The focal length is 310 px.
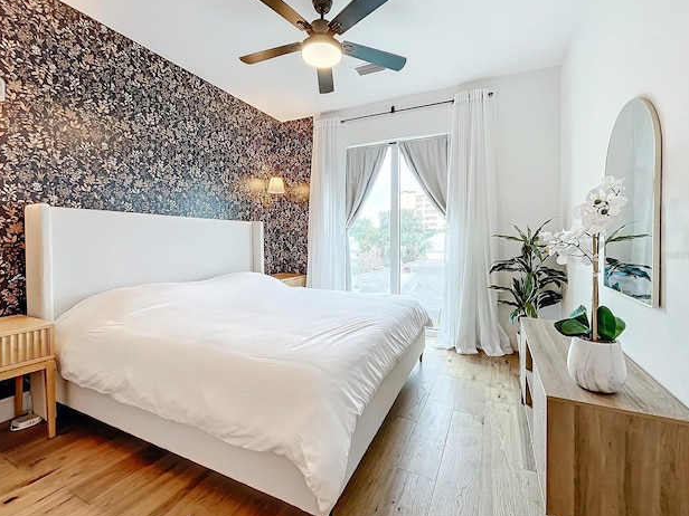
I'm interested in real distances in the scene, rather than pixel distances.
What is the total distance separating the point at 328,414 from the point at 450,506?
0.76 m

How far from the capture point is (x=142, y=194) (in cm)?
275

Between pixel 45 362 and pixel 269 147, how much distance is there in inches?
132

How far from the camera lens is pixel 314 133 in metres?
4.10

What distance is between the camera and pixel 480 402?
2237 mm

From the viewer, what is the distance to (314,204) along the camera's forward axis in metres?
4.10

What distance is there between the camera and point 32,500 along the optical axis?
1.43m

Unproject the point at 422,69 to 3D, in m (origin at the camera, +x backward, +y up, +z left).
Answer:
(-3.06, 1.86, -0.77)

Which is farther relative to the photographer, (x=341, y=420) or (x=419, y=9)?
(x=419, y=9)

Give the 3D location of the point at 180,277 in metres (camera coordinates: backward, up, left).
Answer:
(-2.88, -0.18, 1.50)

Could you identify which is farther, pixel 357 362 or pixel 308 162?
pixel 308 162

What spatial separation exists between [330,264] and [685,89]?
131 inches

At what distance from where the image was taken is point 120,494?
1.46 m

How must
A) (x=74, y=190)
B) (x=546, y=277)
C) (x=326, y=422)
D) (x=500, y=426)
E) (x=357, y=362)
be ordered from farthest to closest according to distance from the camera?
(x=546, y=277), (x=74, y=190), (x=500, y=426), (x=357, y=362), (x=326, y=422)

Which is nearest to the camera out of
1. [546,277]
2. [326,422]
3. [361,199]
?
[326,422]

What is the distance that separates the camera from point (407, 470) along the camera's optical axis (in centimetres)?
159

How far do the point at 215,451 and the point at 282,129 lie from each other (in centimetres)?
409

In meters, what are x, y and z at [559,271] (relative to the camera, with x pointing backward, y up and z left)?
(-2.89, -0.13, -2.00)

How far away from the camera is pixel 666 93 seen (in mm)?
1212

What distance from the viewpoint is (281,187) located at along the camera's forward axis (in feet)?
13.6

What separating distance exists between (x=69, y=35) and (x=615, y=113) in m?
3.61

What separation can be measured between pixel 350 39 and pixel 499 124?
174 cm

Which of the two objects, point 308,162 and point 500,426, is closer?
point 500,426
